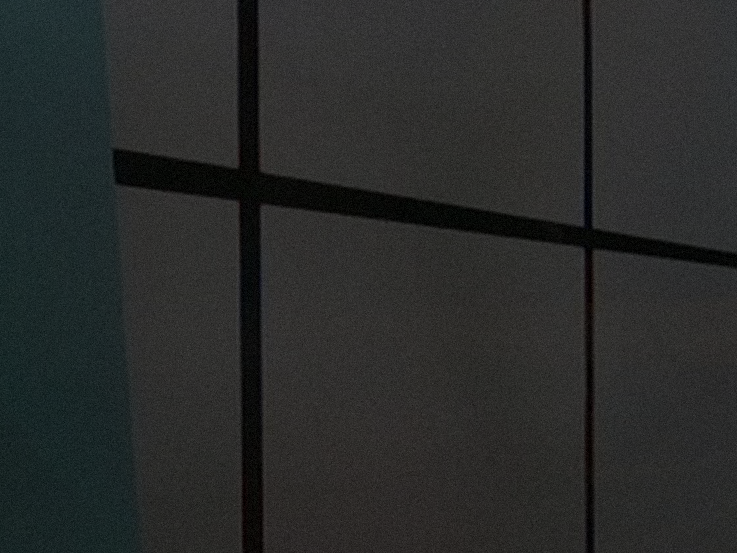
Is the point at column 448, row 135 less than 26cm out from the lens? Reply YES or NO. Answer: YES
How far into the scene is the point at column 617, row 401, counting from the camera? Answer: Approximately 22.2cm
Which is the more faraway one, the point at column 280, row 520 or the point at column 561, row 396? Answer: The point at column 561, row 396
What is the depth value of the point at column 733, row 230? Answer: Approximately 28.5cm
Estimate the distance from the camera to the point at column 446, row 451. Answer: Approximately 16.7cm
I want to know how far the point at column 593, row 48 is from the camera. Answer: Approximately 21.7cm
